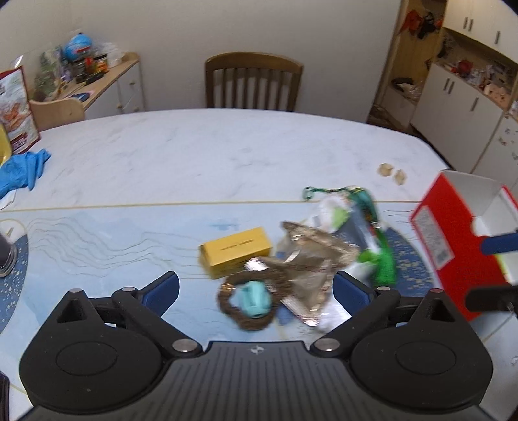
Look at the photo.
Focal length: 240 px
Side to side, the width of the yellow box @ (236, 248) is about four centimetres.
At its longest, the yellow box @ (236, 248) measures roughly eight centimetres.
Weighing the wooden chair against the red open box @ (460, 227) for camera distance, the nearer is the red open box.
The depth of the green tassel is twenty-four centimetres.
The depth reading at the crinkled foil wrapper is twenty-four centimetres.
